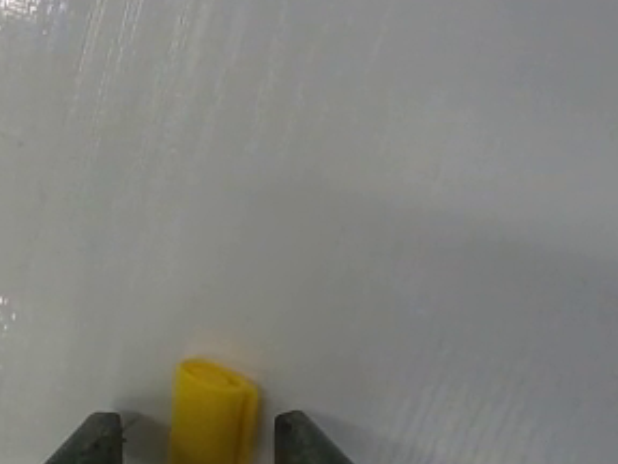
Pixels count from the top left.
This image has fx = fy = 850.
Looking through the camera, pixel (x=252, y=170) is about 0.136 m away.
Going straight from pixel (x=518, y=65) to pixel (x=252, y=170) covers 0.043 m.
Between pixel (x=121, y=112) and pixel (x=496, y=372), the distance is 0.076 m.
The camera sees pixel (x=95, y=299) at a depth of 0.140 m.
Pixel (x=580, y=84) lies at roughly 0.135 m from the camera.
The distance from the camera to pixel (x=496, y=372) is 0.147 m.
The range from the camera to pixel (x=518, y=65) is 0.134 m.
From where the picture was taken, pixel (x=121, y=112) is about 0.133 m away.
